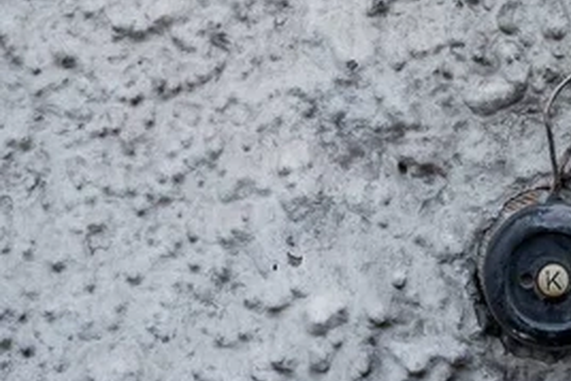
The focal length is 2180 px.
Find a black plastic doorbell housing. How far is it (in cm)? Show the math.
Location: (550, 271)
Endpoints: (544, 350), (559, 190)
Span in pixels = √((559 - 544)² + (350 - 190)²) = 161 px
Real span ≈ 6.3 cm
Distance = focal length · real span / span in pixels = 2180 · 6.3 / 161 = 85.3 cm
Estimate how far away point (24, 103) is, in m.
0.87
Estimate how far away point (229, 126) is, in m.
0.87
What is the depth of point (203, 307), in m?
0.86
